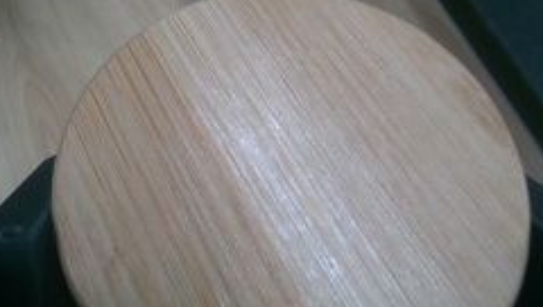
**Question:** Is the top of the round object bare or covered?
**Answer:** Bare, with nothing on it.

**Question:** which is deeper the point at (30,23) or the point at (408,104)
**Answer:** The point at (30,23).

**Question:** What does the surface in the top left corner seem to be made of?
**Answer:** It seems to be made of light wood or a wood-look laminate.

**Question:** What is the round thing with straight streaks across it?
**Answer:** It looks like a round wooden lid or board.

